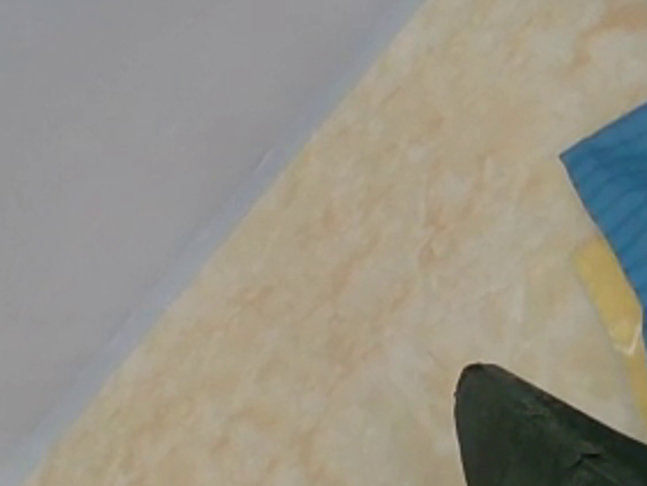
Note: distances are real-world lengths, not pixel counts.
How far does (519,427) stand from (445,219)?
469 mm

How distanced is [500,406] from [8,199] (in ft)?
1.99

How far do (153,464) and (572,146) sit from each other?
1.280 feet

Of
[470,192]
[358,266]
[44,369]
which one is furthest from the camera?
[44,369]

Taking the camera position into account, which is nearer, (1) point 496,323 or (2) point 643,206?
(2) point 643,206

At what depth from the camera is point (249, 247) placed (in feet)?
2.36

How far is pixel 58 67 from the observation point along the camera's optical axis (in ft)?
2.07

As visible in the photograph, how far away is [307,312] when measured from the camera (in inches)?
25.35

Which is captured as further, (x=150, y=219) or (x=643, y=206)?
(x=150, y=219)

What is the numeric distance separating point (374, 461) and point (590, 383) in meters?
0.14

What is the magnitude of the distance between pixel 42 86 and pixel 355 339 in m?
0.29

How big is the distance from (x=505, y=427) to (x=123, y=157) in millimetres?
599

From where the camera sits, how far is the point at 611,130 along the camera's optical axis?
0.50 m

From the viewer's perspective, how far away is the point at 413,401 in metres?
0.55

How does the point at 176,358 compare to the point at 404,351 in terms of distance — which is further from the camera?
the point at 176,358

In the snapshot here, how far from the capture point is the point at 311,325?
2.083 feet

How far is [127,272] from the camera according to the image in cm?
76.0

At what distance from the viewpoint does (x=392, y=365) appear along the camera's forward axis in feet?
1.88

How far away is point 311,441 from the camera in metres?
0.59

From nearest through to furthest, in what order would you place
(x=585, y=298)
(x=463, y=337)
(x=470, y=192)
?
1. (x=585, y=298)
2. (x=463, y=337)
3. (x=470, y=192)

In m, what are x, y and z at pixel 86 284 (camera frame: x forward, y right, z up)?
(0.750, -0.202, -0.035)

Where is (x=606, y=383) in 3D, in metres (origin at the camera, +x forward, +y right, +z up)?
(0.472, 0.141, -0.071)

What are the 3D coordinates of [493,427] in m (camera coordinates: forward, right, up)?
(0.135, 0.025, -0.027)
